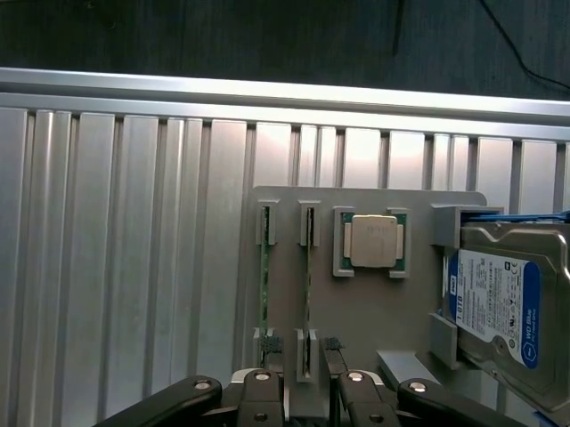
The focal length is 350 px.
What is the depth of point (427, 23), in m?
1.18
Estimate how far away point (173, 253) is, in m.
0.31
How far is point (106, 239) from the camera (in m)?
0.31
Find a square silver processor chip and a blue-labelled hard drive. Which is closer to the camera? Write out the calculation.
Square silver processor chip: pixel (372, 241), depth ≈ 29.1 cm
Blue-labelled hard drive: pixel (495, 303), depth ≈ 22.4 cm
Comparison: 22.4 < 29.1
Answer: blue-labelled hard drive
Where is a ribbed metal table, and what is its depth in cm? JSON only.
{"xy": [133, 267], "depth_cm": 31.0}
